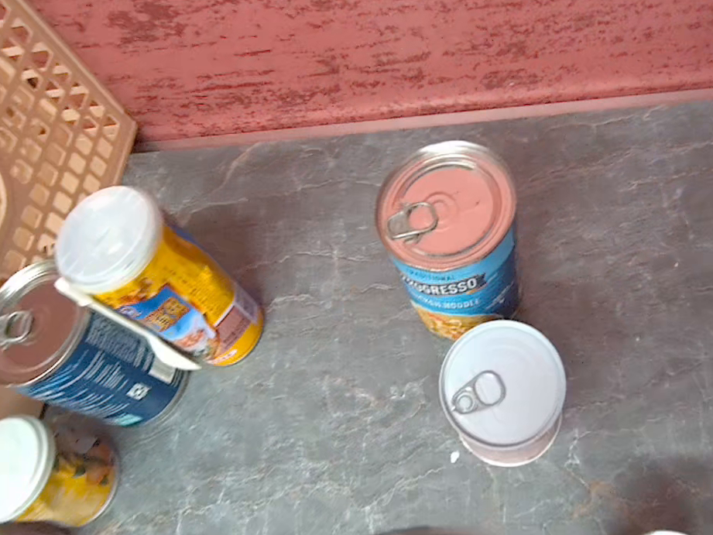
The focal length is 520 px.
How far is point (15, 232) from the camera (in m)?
0.431
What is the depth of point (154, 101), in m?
0.531
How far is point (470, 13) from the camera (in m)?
0.417
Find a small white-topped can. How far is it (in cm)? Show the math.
Position in the image: (500, 368)
Endpoints: (440, 380), (563, 405)
Span in the image = sqrt((563 - 440)^2 + (405 - 380)^2) = 126 px
Actual span ≈ 7.4 cm
Depth = focal length * actual span / span in the image = 520 * 7.4 / 126 = 30.5 cm
